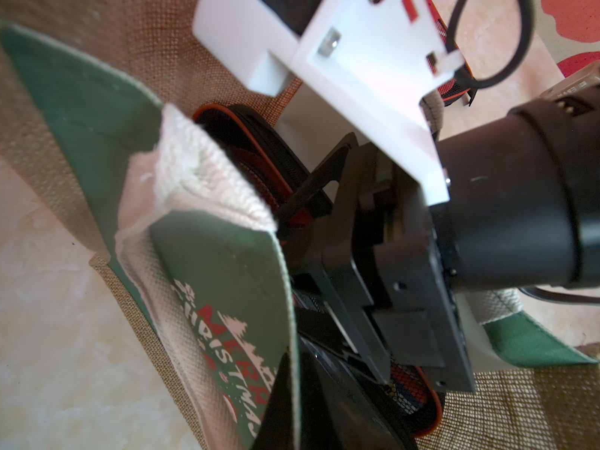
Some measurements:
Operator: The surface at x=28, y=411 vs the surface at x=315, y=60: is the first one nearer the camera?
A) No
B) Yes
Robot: A)
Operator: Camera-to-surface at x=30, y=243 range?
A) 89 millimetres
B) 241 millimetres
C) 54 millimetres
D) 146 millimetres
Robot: B)
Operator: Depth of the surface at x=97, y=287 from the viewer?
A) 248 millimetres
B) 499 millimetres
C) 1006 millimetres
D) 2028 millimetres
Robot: A)
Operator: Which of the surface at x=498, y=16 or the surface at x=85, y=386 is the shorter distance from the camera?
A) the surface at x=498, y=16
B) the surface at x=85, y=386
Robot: B)
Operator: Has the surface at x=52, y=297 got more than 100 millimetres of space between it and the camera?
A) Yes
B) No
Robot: A)
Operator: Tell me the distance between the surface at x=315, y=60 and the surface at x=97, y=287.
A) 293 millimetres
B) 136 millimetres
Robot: A)
